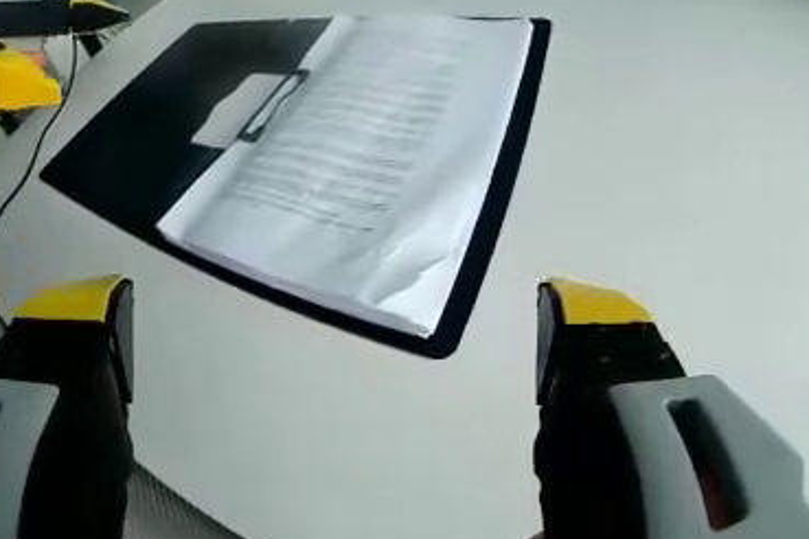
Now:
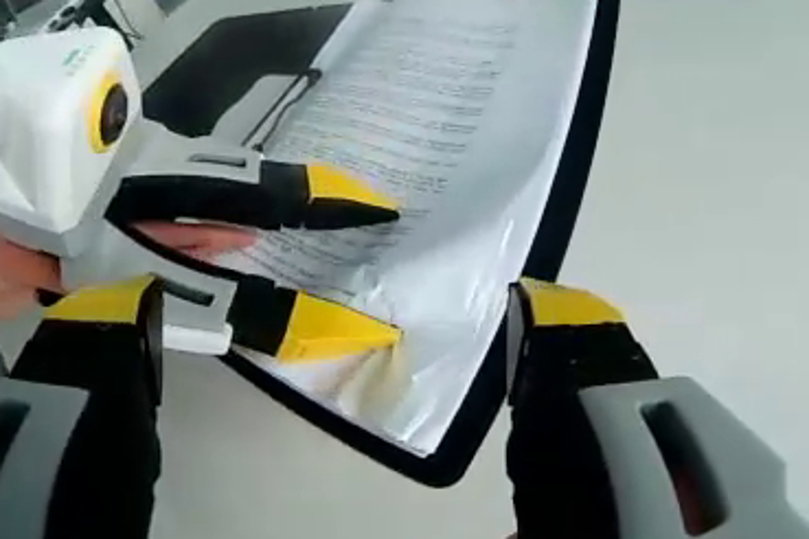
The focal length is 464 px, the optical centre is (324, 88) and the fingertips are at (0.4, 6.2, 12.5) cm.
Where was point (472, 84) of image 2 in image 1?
[432, 91]
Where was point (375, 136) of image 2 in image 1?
[358, 124]
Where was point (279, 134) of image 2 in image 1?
[277, 121]
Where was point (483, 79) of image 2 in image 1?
[441, 88]
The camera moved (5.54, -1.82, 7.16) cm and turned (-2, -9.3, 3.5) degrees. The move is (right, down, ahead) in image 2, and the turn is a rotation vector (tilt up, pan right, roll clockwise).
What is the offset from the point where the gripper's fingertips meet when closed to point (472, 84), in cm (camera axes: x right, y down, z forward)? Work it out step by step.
Match in image 1: (432, 91)
Lens distortion: small
Without the rotation = (432, 91) rotated by (2, 9.3, -3.5) degrees = (515, 65)
Disparity in x = 515 - 472 = 43 px
Pixels from centre = 515 - 324 = 191 px
Depth = (focal length × move right - pixels from centre × move ahead) / disparity = (464 × 5.54 - 191 × 7.16) / 43 = (2570.56 - 1367.56) / 43 = 1203 / 43 = 28.0 cm
Right of the camera ≈ 9.2 cm
Down from the camera ≈ -0.3 cm
Offset = (right, down, depth) - fingertips = (9.2, -0.3, 28.0) - (0.4, 6.2, 12.5) = (8.8, -6.5, 15.5) cm
Between the fingers? no
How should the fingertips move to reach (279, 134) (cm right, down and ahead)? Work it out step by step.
Match in image 1: (277, 121)
Lens distortion: small
Without the rotation = (277, 121) rotated by (2, 9.3, -3.5) degrees = (354, 105)
Disparity in x = 354 - 279 = 75 px
Pixels from centre = 354 - 324 = 30 px
Depth = (focal length × move right - pixels from centre × move ahead) / disparity = (464 × 5.54 - 30 × 7.16) / 75 = (2570.56 - 214.8) / 75 = 2355.76 / 75 = 31.4 cm
Right of the camera = (x - centre x) × depth / focal length = (279 - 324) × 31.4 / 464 = -3.0 cm
Down from the camera = (y - centre y) × depth / focal length = (134 - 88) × 31.4 / 464 = 3.1 cm
Offset = (right, down, depth) - fingertips = (-3.0, 3.1, 31.4) - (0.4, 6.2, 12.5) = (-3.4, -3.1, 18.9) cm
Between the fingers? no
